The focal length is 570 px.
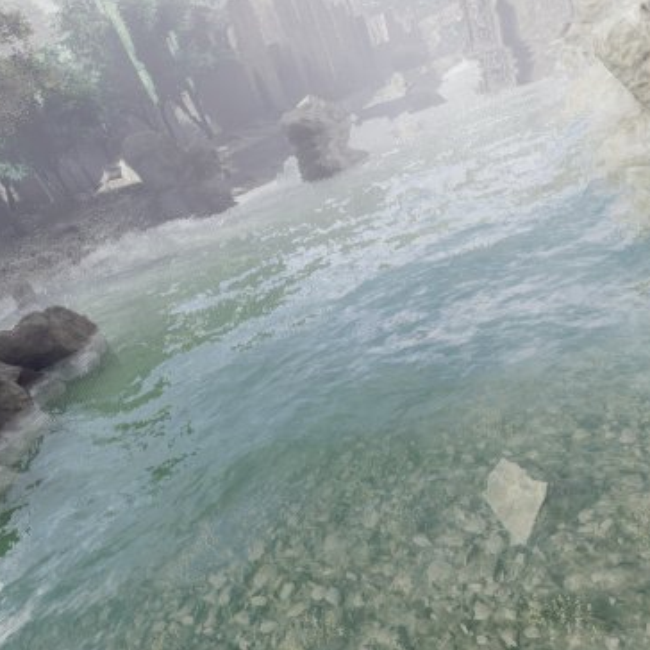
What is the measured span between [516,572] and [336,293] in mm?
8792

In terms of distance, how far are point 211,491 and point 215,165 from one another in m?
34.1

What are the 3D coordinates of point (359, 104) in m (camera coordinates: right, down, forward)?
(3.73, -21.76, 60.52)

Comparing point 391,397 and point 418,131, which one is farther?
point 418,131

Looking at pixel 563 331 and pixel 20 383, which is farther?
pixel 20 383

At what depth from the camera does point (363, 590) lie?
4494 mm

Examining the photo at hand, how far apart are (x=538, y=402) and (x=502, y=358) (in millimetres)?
1389

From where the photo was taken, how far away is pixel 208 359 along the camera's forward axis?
1126 cm

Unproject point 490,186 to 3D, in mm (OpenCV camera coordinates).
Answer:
(4197, -3409, 14667)

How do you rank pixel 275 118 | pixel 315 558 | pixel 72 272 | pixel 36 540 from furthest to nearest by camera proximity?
pixel 275 118
pixel 72 272
pixel 36 540
pixel 315 558

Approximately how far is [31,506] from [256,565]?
4163 mm

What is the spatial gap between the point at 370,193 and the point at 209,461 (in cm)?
1392

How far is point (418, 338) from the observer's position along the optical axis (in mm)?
8874

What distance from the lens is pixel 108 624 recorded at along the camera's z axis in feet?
18.2

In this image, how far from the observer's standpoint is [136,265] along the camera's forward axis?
20620 millimetres

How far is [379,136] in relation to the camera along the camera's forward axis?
32.1 m

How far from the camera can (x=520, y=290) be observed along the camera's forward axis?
9467 mm

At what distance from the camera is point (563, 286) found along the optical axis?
9.16m

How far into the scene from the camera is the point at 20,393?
8372mm

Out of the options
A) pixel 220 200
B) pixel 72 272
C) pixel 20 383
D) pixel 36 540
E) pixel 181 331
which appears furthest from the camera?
pixel 220 200

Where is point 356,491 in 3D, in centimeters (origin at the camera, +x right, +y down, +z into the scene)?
(33, 173, 569)

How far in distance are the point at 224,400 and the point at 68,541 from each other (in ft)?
10.1

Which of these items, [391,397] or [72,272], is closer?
[391,397]
